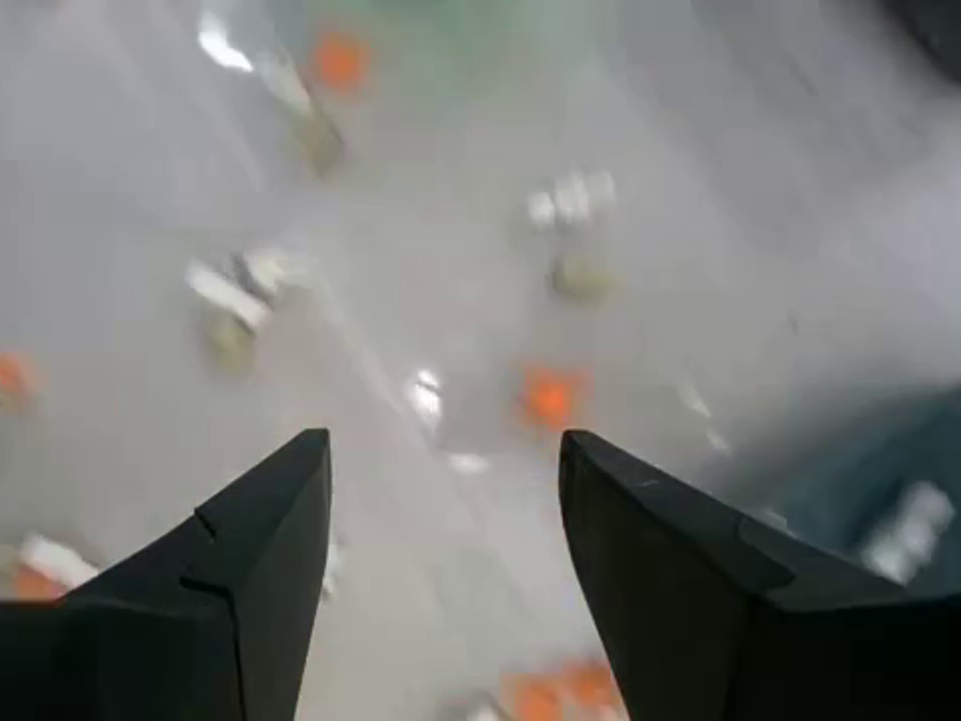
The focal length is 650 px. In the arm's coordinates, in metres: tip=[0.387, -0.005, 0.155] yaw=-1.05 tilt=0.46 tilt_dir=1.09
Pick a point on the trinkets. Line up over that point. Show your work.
Trinkets: pixel (551, 397)
Spot straight below the gripper: (528, 413)
Gap right in the image ≈ 0.010 m
Gap up in the image ≈ 0.007 m
Image right, in the arm's axes = (cos(yaw), sin(yaw)) = (cos(-1.05), sin(-1.05)) = (0.498, -0.867)
Image up, in the arm's axes = (-sin(yaw), cos(yaw)) = (0.867, 0.498)
Move = gap right × image right + gap up × image up = 0.010 × (0.498, -0.867) + 0.007 × (0.867, 0.498) = (0.011, -0.005) m
Goal = tip + move = (0.387, -0.005) + (0.011, -0.005) = (0.398, -0.010) m
Length of the move = √(0.011² + (-0.005)²) = 0.012 m
Already lined up (within 0.02 m)? 0.012 < 0.02, so yes
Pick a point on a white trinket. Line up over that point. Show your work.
White trinket: pixel (907, 525)
Spot straight below the gripper: (528, 413)
Gap right in the image ≈ 0.131 m
Gap up in the image ≈ -0.037 m
Image right, in the arm's axes = (cos(yaw), sin(yaw)) = (cos(-1.05), sin(-1.05)) = (0.498, -0.867)
Image up, in the arm's axes = (-sin(yaw), cos(yaw)) = (0.867, 0.498)
Move = gap right × image right + gap up × image up = 0.131 × (0.498, -0.867) + (-0.037) × (0.867, 0.498) = (0.033, -0.132) m
Goal = tip + move = (0.387, -0.005) + (0.033, -0.132) = (0.420, -0.137) m
Length of the move = √(0.033² + (-0.132)²) = 0.136 m
Already lined up (within 0.02 m)? 0.136 ≥ 0.02, so no
